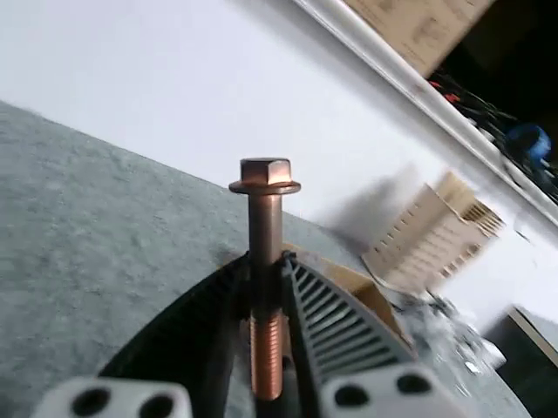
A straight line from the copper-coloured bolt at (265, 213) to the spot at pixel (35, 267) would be 8.4 inches long.
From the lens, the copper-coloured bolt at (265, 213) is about 4.3 inches away.
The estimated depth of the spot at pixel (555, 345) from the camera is 43.2 inches.
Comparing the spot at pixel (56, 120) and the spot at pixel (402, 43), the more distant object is the spot at pixel (402, 43).
